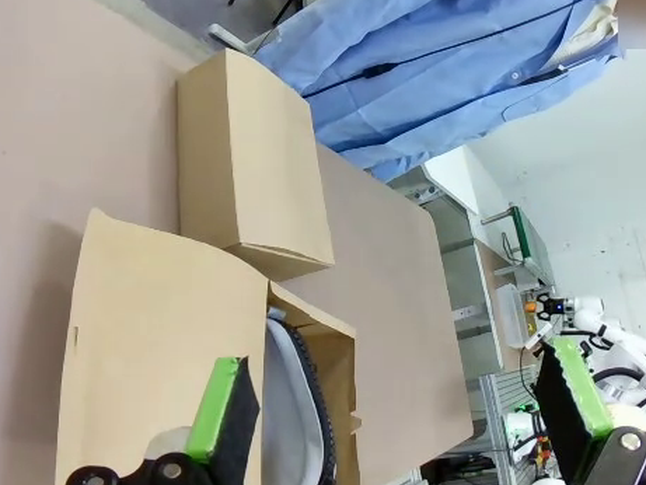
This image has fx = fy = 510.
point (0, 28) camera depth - 0.390 m
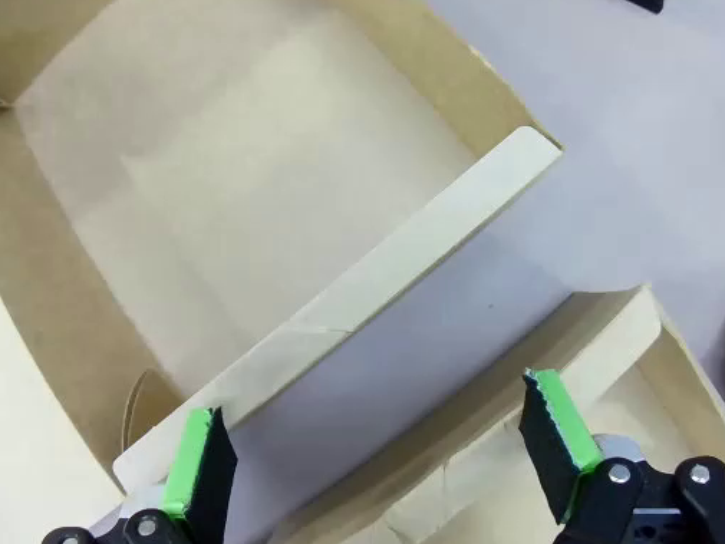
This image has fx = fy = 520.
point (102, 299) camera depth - 0.233 m
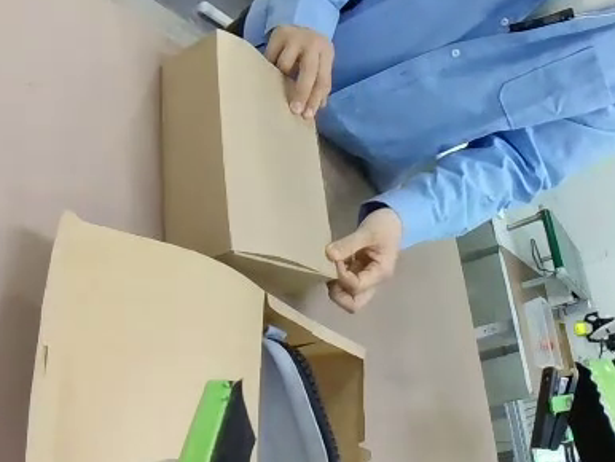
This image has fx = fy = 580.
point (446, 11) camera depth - 0.709 m
